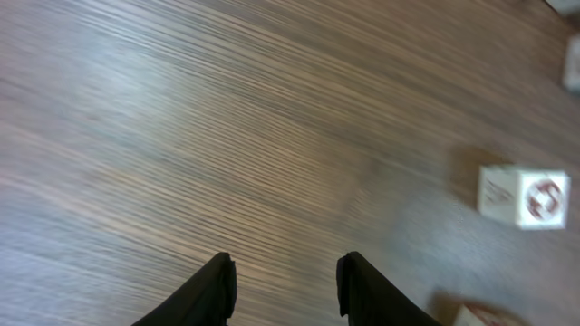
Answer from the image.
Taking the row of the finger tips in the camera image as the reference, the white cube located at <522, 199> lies above it.
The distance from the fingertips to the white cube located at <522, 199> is 0.14 meters.
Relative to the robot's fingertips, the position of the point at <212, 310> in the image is lower.
